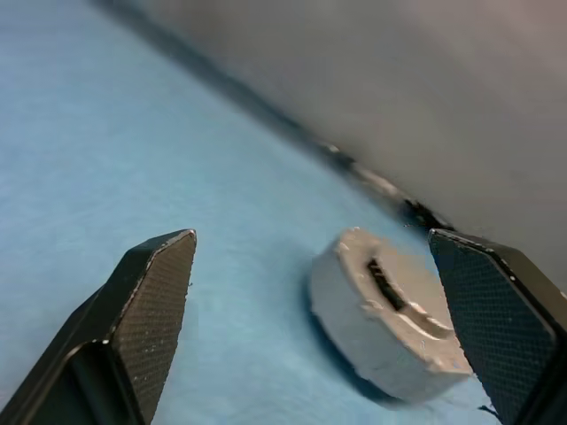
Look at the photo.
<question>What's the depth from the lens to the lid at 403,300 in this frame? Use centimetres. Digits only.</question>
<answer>17.8</answer>
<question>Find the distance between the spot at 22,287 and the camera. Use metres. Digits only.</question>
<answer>0.117</answer>
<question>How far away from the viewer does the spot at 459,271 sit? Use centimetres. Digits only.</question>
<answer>8.8</answer>
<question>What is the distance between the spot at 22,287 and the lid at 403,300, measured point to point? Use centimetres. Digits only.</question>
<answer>16.4</answer>
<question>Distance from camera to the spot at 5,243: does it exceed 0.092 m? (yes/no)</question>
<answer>Yes.</answer>
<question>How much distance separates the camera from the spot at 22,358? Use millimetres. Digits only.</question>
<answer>101</answer>
